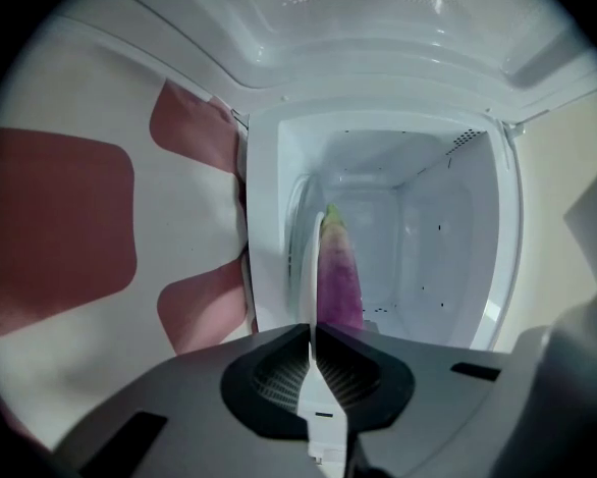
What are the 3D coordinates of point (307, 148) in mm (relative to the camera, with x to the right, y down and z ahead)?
(8, -96, 150)

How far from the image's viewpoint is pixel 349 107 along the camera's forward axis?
87 mm

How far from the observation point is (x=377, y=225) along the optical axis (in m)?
0.319

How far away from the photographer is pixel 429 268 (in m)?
0.194

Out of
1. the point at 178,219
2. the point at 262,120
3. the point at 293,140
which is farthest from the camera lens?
the point at 293,140

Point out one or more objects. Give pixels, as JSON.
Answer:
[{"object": "thin white plate", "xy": [311, 277]}]

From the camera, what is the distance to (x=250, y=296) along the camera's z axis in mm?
144

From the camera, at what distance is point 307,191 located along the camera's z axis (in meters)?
0.158

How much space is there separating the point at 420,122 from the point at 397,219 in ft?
0.856

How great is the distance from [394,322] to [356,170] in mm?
316

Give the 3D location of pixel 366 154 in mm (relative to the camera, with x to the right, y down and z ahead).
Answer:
(97, -125, 197)

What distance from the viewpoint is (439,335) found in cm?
13.6

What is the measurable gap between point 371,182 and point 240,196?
0.879 ft

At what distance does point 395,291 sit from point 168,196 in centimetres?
41.0

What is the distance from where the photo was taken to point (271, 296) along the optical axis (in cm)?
12.3

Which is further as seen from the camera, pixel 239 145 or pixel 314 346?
pixel 239 145

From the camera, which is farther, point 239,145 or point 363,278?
point 363,278

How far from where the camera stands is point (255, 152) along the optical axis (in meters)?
0.110
